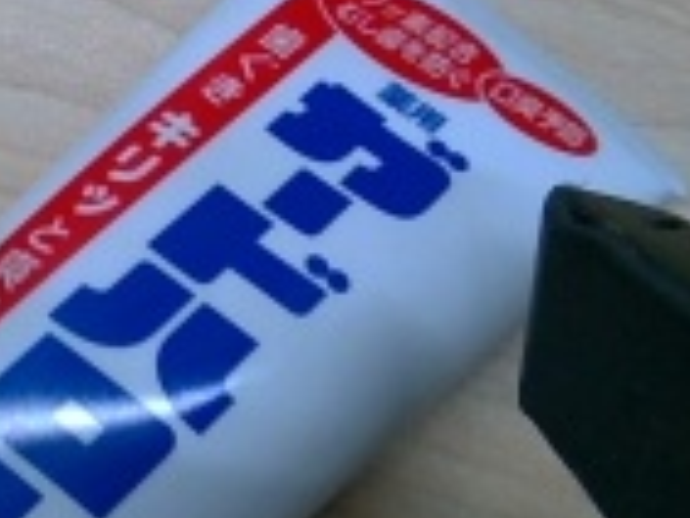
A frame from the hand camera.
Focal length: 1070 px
What's the camera's distance to the toothpaste tube at column 154, row 403?
10.8 cm
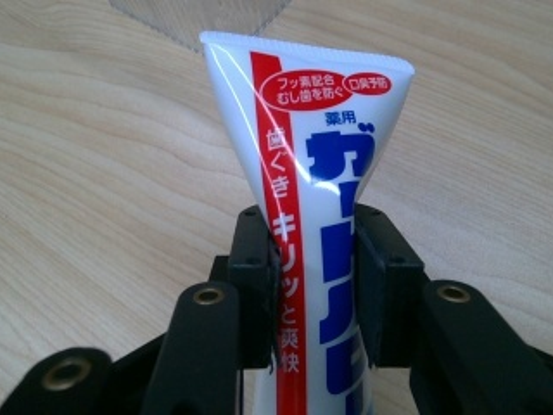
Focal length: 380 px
What's the camera's distance to the spot at pixel column 531, row 139?
17.7 cm
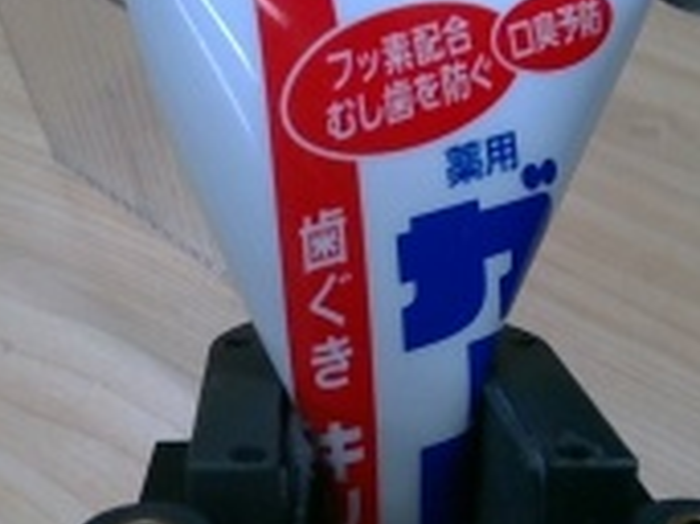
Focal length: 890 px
What's the camera's distance to the toothpaste tube at column 382, row 247?
7.8 cm
